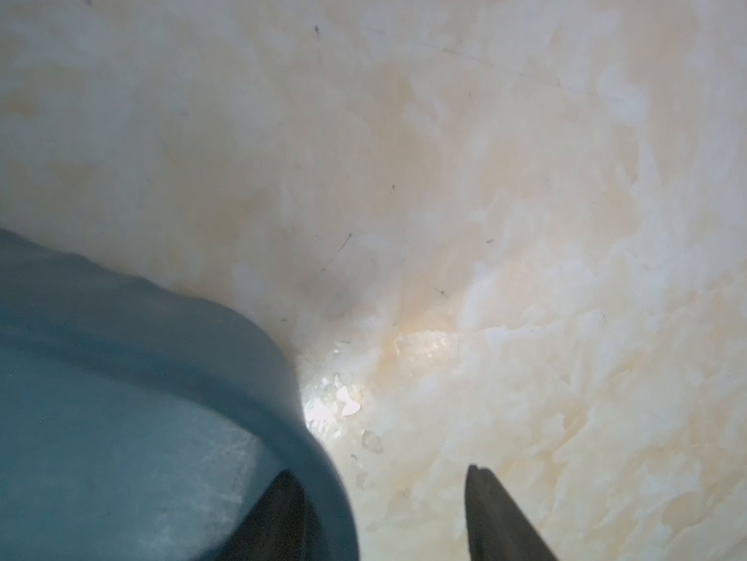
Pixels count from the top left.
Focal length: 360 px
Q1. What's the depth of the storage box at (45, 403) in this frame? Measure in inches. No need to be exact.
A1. 4 in

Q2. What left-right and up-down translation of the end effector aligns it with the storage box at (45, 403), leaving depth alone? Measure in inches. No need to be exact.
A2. left by 4 in, up by 0 in

